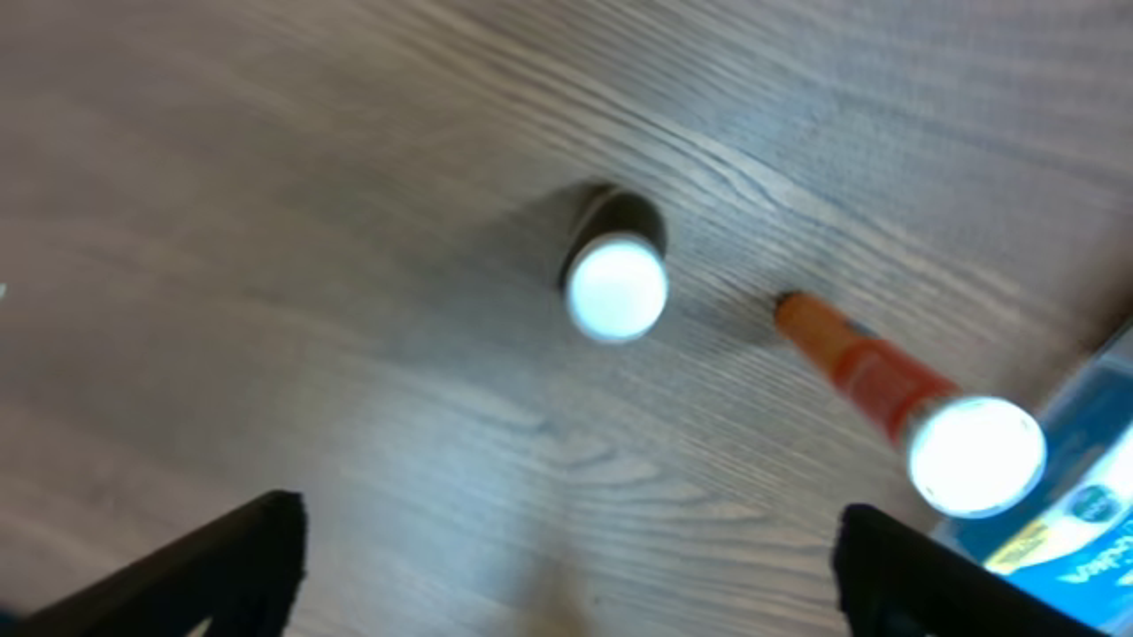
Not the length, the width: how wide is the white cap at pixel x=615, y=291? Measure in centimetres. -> About 3.0 cm, judging by the image.
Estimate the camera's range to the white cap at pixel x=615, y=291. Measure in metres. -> 0.172 m from the camera.
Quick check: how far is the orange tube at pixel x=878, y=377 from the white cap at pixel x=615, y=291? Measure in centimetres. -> My estimate is 9.6 cm.
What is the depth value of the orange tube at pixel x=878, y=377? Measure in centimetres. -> Its depth is about 19.1 cm.
